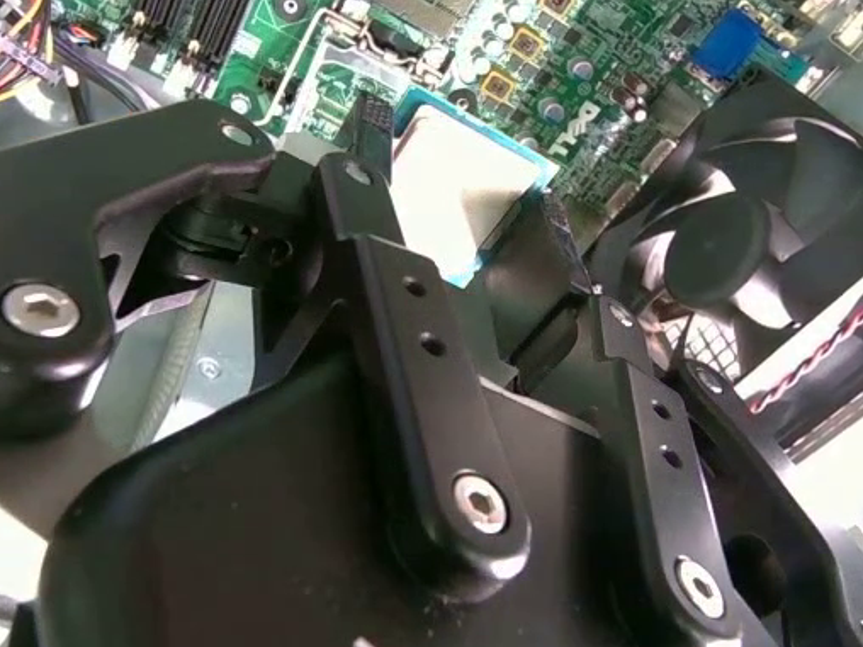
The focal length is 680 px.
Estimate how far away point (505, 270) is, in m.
0.155
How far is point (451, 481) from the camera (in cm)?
6.6
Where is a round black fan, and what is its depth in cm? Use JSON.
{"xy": [748, 245], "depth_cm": 18.4}
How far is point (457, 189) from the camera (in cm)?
15.1
